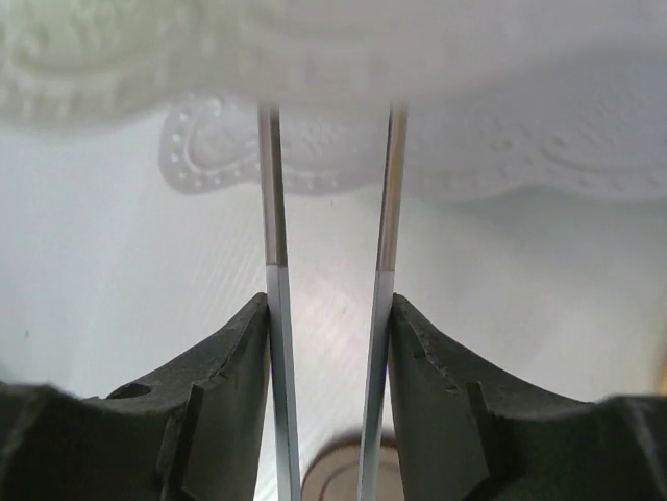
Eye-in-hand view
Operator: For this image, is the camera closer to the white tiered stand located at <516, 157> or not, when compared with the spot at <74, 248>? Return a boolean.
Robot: True
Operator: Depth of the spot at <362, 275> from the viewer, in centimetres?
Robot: 20 centimetres
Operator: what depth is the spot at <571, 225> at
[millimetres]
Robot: 167 millimetres
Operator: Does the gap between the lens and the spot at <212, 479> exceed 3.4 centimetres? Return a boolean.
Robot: True
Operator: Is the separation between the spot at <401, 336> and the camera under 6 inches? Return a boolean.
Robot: True
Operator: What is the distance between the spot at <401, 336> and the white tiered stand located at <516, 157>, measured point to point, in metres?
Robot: 0.09 metres
